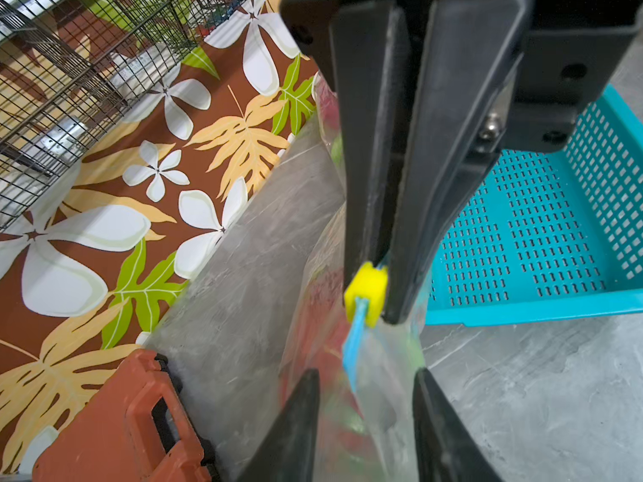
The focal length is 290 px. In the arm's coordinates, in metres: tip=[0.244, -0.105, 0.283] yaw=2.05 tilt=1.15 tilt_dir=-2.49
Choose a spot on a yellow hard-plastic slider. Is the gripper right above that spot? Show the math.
Yellow hard-plastic slider: at (366, 292)
Where the gripper would land: (460, 432)
Gap right in the picture ≈ 0.013 m (measured in the arm's xy plane; from this camera angle, the point appears left of the landing spot)
Gap up in the picture ≈ 0.015 m
Picture right, in the arm's axes = (cos(yaw), sin(yaw)) = (cos(2.05), sin(2.05)) = (-0.461, 0.887)
Picture up, in the arm's axes = (-sin(yaw), cos(yaw)) = (-0.887, -0.461)
Move = gap right × picture right + gap up × picture up = 0.013 × (-0.461, 0.887) + 0.015 × (-0.887, -0.461) = (-0.019, 0.005) m
New position = tip + move = (0.244, -0.105) + (-0.019, 0.005) = (0.225, -0.100) m
Distance to move = √((-0.019)² + 0.005²) = 0.01965 m
Lined up (within 0.02 m)? 0.01965 < 0.02, so yes
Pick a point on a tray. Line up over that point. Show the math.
Tray: at (576, 219)
Where the gripper would land: (460, 432)
Gap right in the picture ≈ 0.186 m
Gap up in the picture ≈ 0.206 m
Picture right, in the arm's axes = (cos(yaw), sin(yaw)) = (cos(2.05), sin(2.05)) = (-0.461, 0.887)
Picture up, in the arm's axes = (-sin(yaw), cos(yaw)) = (-0.887, -0.461)
Move = gap right × picture right + gap up × picture up = 0.186 × (-0.461, 0.887) + 0.206 × (-0.887, -0.461) = (-0.268, 0.070) m
New position = tip + move = (0.244, -0.105) + (-0.268, 0.070) = (-0.024, -0.035) m
Distance to move = √((-0.268)² + 0.070²) = 0.277 m
Lined up already (within 0.02 m)? 0.277 ≥ 0.02, so no
